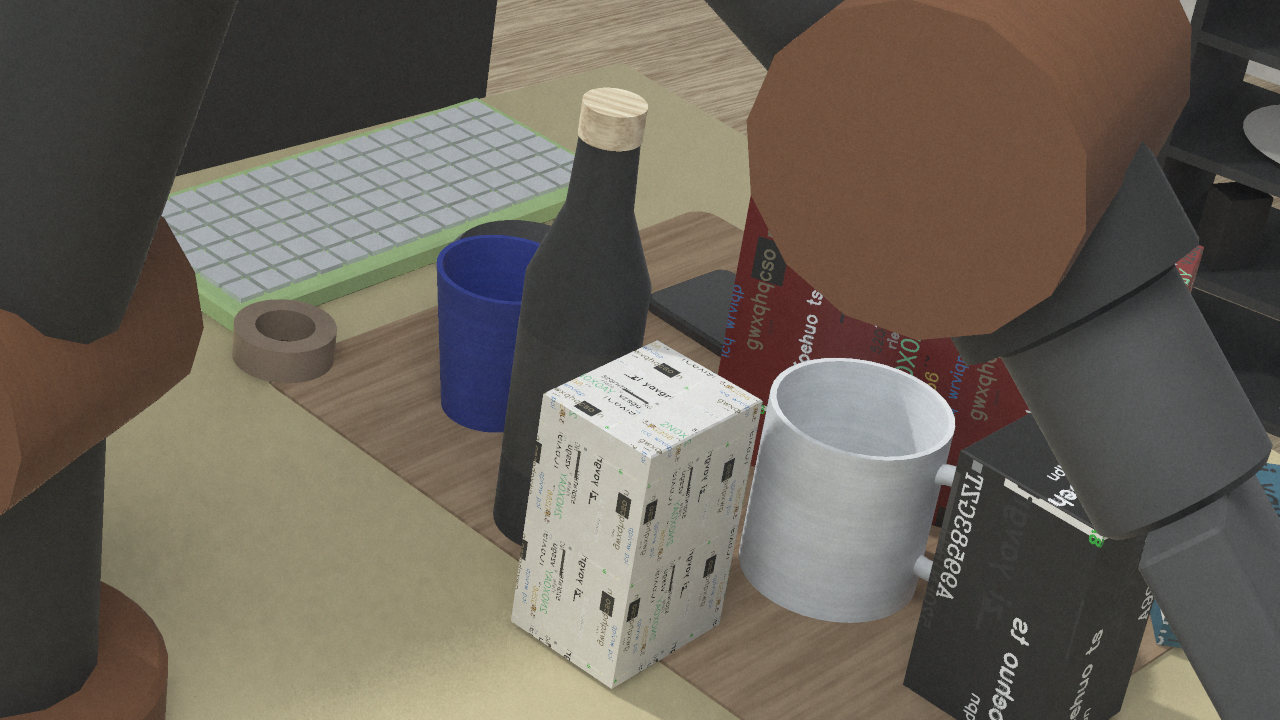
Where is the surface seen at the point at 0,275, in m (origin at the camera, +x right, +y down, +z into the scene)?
(-0.231, -0.031, 0.926)

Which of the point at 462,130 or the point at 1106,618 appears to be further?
the point at 462,130

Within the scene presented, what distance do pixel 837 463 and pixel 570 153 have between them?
46.2cm

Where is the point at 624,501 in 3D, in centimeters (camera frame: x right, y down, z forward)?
(-0.7, 6.2, 112.0)

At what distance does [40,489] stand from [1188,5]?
325.0 centimetres

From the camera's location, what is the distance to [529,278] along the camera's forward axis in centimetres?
119.4

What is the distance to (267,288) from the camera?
4.585 feet

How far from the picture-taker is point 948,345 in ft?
4.157

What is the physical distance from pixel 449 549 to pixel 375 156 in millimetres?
378

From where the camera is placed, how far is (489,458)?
4.309 ft

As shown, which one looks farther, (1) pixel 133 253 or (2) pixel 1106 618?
(2) pixel 1106 618

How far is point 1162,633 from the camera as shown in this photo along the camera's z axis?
1252mm

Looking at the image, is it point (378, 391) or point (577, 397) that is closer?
point (577, 397)

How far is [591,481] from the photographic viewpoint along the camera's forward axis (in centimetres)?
113.0

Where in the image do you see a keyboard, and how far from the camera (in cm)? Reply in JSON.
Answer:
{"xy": [363, 207], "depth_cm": 149.1}

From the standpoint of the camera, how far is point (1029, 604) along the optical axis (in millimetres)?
1130

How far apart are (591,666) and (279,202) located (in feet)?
1.415

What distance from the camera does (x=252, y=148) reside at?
5.776 ft
